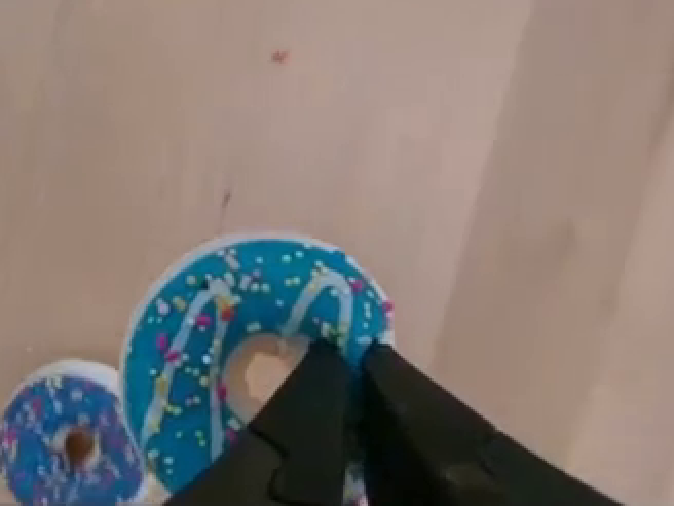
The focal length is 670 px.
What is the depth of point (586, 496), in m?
0.062
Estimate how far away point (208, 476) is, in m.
0.064
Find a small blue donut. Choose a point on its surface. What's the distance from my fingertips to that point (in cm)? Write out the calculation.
Where the fingertips would meet: at (340, 392), depth ≈ 10.9 cm
Small blue donut: at (282, 286), depth ≈ 10.9 cm
Forward = object depth − fingertip depth = 10.9 − 10.9 = 0.0 cm
Right of the fingertips ≈ -1.0 cm
Down from the fingertips ≈ -1.7 cm
Straight-line distance = √(forward² + right² + down²) = √(0.0² + (-1.0)² + (-1.7)²) = 2.0 cm
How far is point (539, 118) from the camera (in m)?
0.204
